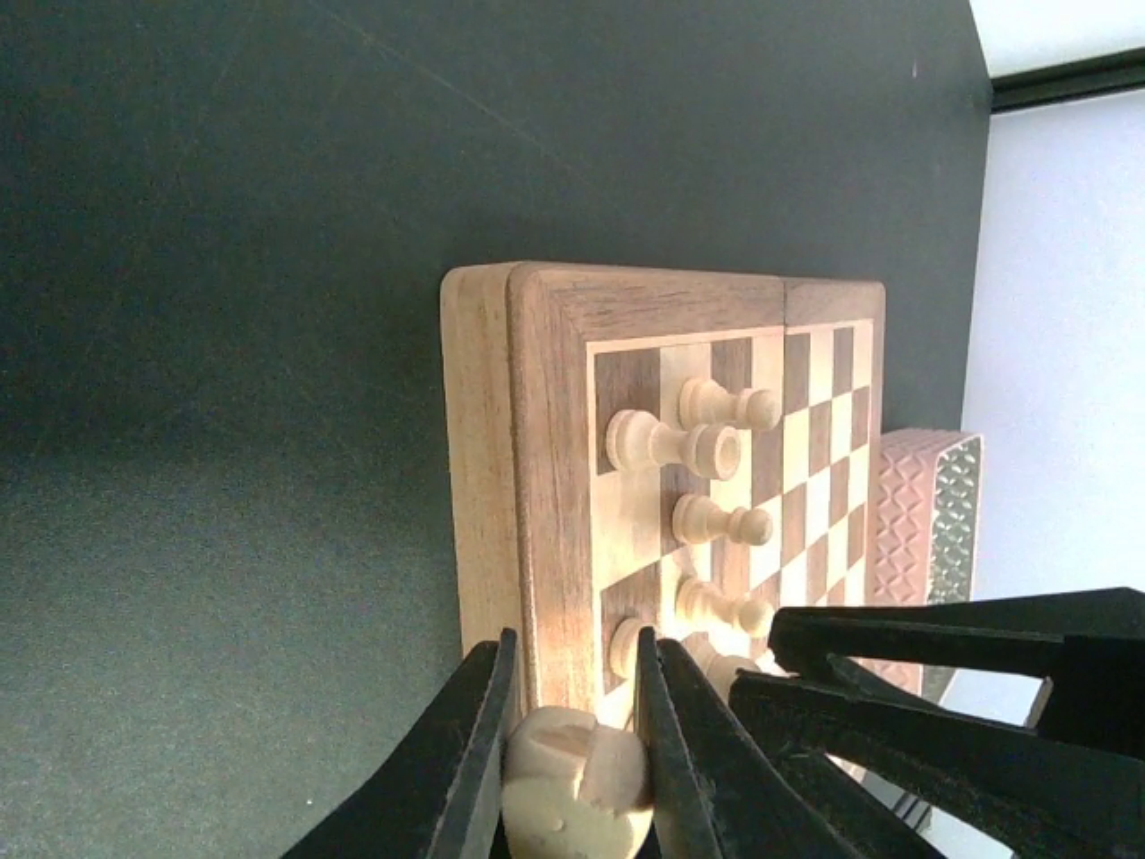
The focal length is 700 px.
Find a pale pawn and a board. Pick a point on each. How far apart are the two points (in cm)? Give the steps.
Pale pawn: at (641, 442), depth ≈ 17.5 cm
Board: at (569, 550), depth ≈ 17.1 cm
Difference in the image plane ≈ 3.2 cm
Depth difference = 17.5 − 17.1 = 0.4 cm
Distance = √(difference in the image plane² + depth difference²) = √(3.2² + 0.4²) = 3.2 cm
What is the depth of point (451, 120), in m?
0.163
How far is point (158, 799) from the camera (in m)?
0.123
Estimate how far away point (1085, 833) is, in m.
0.104
